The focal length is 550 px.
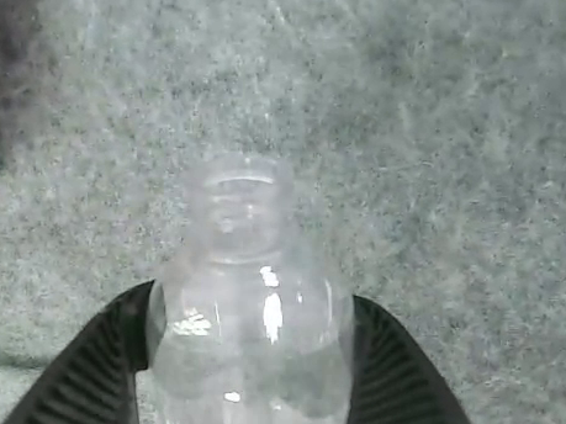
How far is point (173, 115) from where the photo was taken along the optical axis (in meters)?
0.19

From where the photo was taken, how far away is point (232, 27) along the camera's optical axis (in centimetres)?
18.5

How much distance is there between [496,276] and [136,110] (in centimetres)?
13.8

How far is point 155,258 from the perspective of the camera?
196 mm

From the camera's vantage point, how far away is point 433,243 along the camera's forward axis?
0.639 ft

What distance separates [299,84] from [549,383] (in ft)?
0.46

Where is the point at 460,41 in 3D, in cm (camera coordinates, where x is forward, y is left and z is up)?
(18.5, -5.8, 5.6)

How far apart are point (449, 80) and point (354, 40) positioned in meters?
0.03

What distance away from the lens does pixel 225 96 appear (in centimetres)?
18.8

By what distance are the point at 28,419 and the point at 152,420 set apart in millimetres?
111

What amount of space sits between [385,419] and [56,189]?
145 millimetres

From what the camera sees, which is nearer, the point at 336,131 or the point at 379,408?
the point at 379,408

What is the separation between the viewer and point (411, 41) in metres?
0.18

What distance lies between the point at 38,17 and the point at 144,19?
3.5 centimetres

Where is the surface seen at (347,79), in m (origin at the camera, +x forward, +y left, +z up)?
(0.187, -0.021, 0.044)

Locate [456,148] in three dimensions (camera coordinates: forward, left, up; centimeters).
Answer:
(19.0, -5.9, 2.2)

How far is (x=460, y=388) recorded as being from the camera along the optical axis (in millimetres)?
204

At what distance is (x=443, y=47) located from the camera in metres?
0.19

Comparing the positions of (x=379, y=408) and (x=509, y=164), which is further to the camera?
(x=509, y=164)

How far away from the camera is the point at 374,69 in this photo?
0.612 ft

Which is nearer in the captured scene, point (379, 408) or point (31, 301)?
point (379, 408)
